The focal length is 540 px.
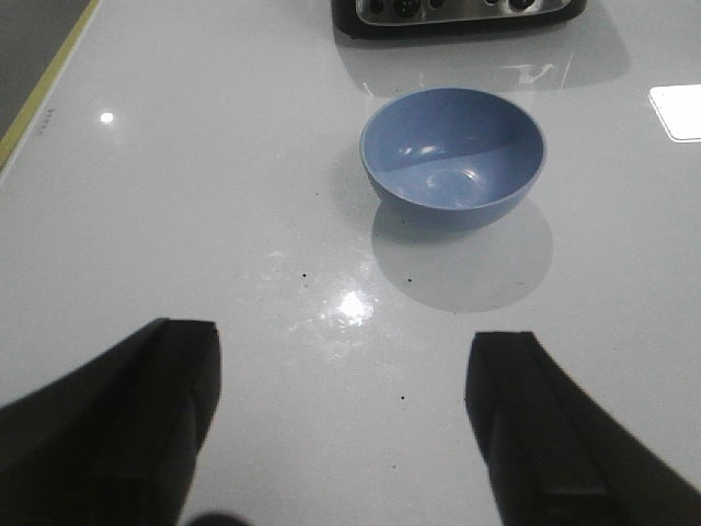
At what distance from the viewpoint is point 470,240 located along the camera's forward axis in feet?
1.342

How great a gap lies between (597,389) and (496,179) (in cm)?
17.5

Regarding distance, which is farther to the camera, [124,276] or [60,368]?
[124,276]

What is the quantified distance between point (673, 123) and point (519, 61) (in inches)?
6.07

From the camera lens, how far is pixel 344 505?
0.982 feet

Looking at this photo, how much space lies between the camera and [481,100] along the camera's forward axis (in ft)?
1.425

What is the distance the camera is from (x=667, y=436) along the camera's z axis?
0.310 metres

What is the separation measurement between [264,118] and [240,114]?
1.02 inches

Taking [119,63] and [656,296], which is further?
[119,63]

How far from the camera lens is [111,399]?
83 mm

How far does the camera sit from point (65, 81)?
23.00 inches

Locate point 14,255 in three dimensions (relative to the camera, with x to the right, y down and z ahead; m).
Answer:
(-0.269, 0.014, 0.433)

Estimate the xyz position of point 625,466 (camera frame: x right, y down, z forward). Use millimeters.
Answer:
(38, 31, 74)

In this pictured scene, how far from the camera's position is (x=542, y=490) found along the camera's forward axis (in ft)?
0.235

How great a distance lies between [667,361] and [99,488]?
35.4 centimetres

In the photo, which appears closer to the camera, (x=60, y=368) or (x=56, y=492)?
(x=56, y=492)

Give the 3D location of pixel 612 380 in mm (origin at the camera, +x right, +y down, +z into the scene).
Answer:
(161, 87, 333)

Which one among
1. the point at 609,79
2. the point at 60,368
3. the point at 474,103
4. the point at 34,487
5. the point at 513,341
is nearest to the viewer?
the point at 34,487

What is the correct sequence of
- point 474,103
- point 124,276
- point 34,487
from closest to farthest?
1. point 34,487
2. point 124,276
3. point 474,103

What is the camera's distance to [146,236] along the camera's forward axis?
1.428 ft

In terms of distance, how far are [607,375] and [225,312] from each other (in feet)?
0.837

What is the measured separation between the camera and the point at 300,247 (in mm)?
417

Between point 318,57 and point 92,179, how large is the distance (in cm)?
25.9
